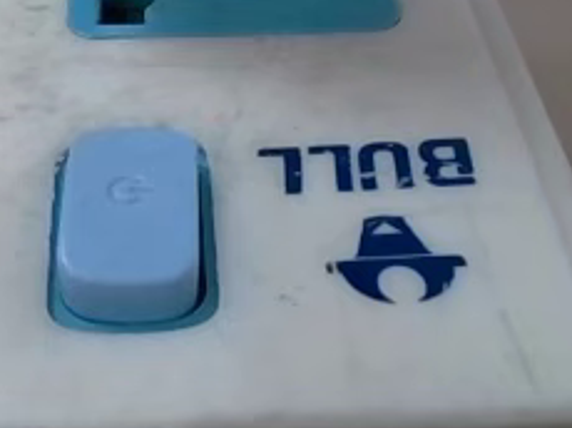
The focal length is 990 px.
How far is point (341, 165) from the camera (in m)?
0.08
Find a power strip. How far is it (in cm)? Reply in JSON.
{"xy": [269, 322], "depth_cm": 6.9}
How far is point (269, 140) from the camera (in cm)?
8.1
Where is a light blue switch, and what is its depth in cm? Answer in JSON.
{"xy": [128, 250], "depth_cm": 7.0}
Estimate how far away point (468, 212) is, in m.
0.07
